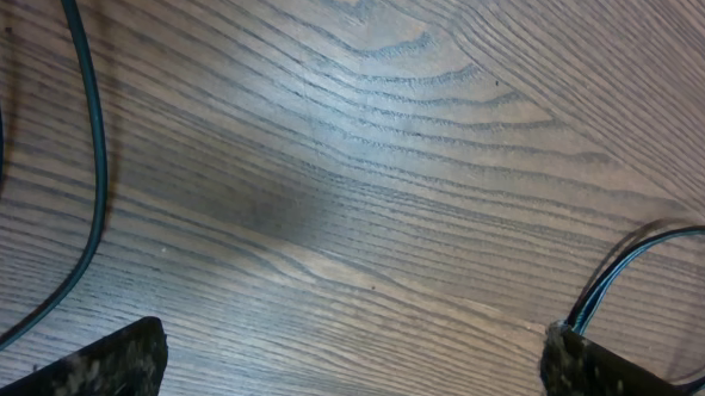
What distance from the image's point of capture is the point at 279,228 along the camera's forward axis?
0.636 feet

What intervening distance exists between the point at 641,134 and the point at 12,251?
34.8 centimetres

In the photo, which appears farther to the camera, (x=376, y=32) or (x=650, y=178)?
(x=650, y=178)

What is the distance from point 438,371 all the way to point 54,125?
24.4 centimetres

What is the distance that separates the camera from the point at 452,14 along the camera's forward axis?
0.630ft

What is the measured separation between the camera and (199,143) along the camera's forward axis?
174mm

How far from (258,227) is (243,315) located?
4.8 cm

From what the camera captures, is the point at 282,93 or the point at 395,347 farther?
the point at 395,347

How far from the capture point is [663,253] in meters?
0.285

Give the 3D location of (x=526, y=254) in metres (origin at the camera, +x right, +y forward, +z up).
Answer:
(0.112, 0.245, -0.036)

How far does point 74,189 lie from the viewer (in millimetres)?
163

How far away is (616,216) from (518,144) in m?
0.103

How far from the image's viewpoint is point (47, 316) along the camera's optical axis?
6.80 inches

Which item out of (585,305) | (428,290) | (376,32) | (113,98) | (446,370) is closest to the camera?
(113,98)

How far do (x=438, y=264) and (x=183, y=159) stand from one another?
148 mm

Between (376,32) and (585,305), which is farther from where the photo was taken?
(585,305)

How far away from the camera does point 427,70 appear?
0.641ft

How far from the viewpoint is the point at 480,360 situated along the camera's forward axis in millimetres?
257

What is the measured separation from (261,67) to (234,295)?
11.1 cm

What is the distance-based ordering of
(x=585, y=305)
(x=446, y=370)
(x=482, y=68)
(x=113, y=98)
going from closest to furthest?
(x=113, y=98) → (x=482, y=68) → (x=446, y=370) → (x=585, y=305)

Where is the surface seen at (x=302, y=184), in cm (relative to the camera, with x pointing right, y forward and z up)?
(-2.5, 19.2, 0.7)

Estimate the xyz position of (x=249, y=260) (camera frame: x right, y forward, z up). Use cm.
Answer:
(-5.1, 19.4, -3.1)

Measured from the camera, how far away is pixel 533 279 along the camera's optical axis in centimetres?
25.3
